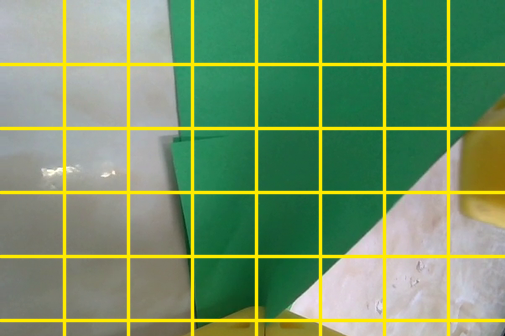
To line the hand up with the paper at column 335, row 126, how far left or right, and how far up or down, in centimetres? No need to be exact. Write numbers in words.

right by two centimetres, up by five centimetres

